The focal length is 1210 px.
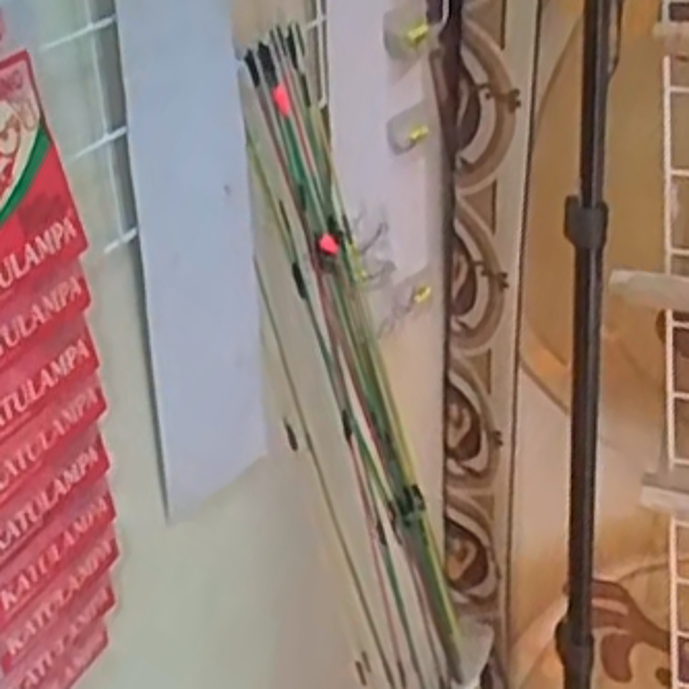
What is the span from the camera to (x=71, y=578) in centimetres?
63.8

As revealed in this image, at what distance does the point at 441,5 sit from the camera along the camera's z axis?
3.136 ft

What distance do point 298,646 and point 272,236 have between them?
1.017 ft

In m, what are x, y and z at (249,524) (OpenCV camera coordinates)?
(-0.067, 0.125, 0.846)

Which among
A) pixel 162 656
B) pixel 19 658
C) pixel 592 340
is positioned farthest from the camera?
pixel 592 340

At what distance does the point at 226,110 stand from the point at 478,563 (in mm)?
652

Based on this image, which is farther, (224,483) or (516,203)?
(516,203)

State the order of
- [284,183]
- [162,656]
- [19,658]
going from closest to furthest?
1. [19,658]
2. [284,183]
3. [162,656]

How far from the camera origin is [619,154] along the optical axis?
2.788 ft

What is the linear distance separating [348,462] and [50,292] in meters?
0.33

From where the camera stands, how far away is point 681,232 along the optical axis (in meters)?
0.84

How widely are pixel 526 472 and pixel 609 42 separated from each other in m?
0.45

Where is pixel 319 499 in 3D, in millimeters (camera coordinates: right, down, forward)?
(-18, 108, 850)

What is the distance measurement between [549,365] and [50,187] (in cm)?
59.7

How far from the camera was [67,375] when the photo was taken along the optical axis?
1.895 ft

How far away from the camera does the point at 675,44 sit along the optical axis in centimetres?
74.2

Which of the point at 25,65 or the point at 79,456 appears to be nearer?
the point at 25,65

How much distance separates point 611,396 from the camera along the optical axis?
3.521 ft

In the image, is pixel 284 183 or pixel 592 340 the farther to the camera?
pixel 592 340

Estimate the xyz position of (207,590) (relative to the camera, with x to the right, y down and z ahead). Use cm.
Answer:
(-9.5, 17.0, 84.4)

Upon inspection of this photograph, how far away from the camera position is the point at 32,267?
537 mm

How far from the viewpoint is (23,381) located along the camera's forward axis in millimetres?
555

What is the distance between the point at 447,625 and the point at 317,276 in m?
0.29
